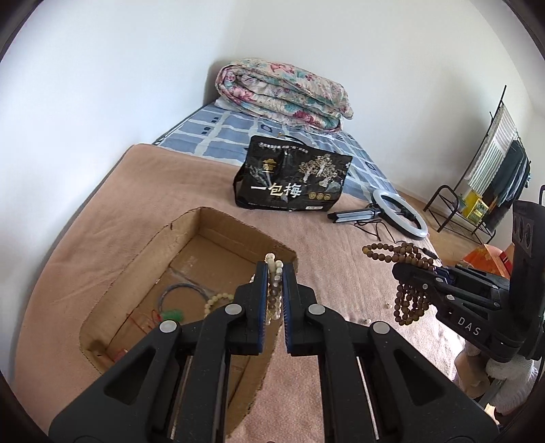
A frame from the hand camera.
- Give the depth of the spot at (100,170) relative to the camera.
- 32.2 cm.
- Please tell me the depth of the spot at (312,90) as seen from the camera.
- 90.1 cm.
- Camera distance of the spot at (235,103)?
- 94.6 cm.
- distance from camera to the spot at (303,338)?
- 6.3 cm.
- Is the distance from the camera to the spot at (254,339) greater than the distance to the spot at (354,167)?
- No.
